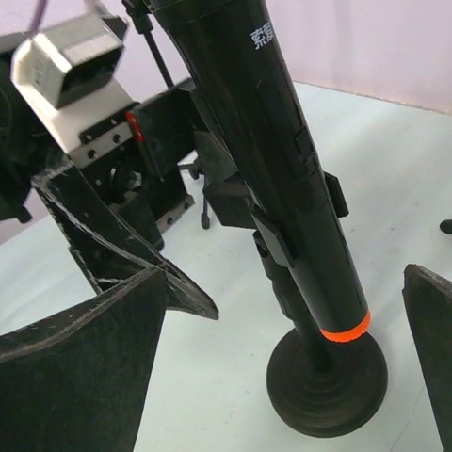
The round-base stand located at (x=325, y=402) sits 239 mm from the gripper's fingertips.
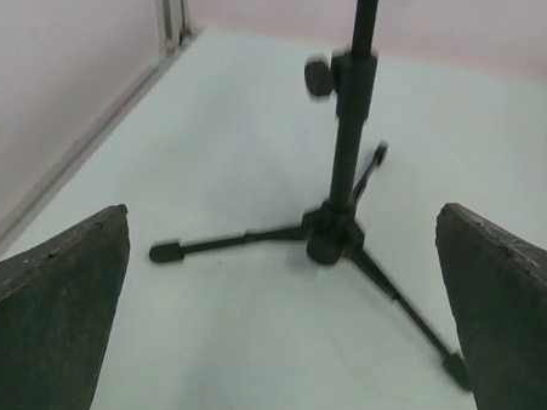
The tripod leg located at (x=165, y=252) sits 220 mm from the gripper's fingertips.
